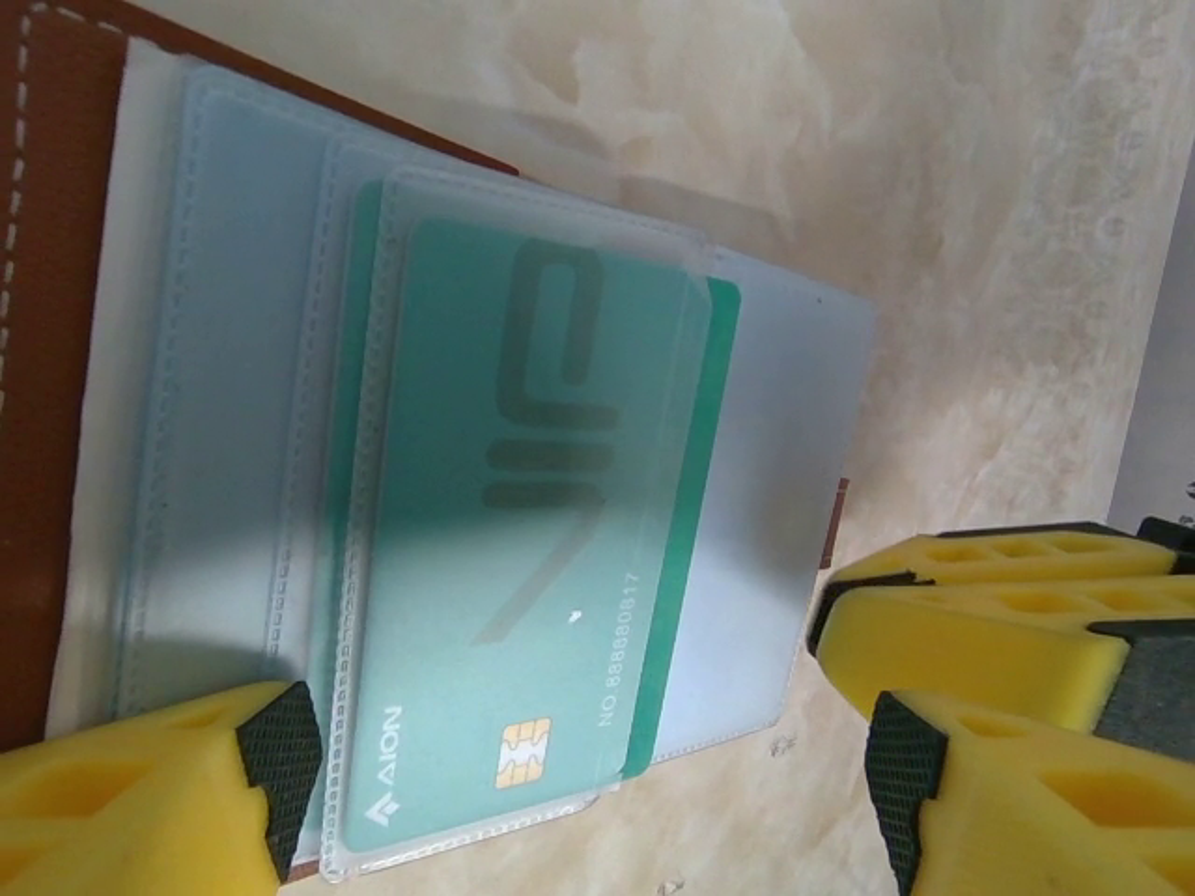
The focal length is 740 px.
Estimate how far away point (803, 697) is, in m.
0.216
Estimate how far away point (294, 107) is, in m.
0.076
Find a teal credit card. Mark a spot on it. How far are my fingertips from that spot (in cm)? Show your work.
Where the fingertips would meet: pixel (591, 722), depth: about 9.4 cm
Teal credit card: pixel (536, 480), depth: about 10.3 cm
Forward = object depth - fingertip depth = 10.3 - 9.4 = 0.9 cm
Right of the fingertips: about -0.8 cm
Down from the fingertips: about -3.1 cm
Total distance = sqrt(forward^2 + right^2 + down^2) = sqrt(0.9^2 + (-0.8)^2 + (-3.1)^2) = 3.3 cm
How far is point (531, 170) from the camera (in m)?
0.111
